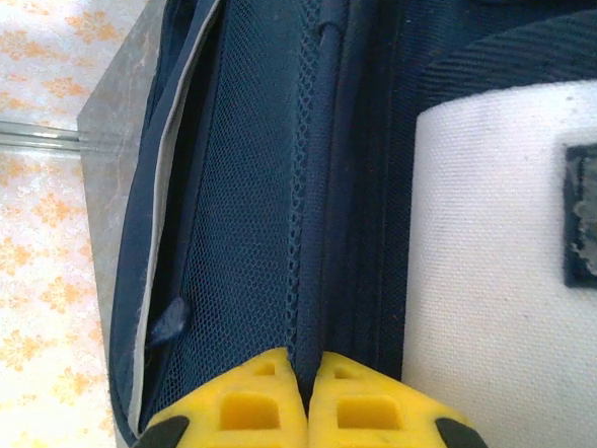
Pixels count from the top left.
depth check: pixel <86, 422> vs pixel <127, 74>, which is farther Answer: pixel <86, 422>
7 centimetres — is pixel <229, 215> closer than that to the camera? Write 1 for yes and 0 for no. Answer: 0
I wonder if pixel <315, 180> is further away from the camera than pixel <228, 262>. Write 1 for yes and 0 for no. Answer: 0
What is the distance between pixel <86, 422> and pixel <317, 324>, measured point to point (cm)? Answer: roughly 69 centimetres
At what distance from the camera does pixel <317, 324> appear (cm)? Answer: roughly 9 centimetres
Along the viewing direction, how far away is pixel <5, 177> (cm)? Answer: roughly 63 centimetres
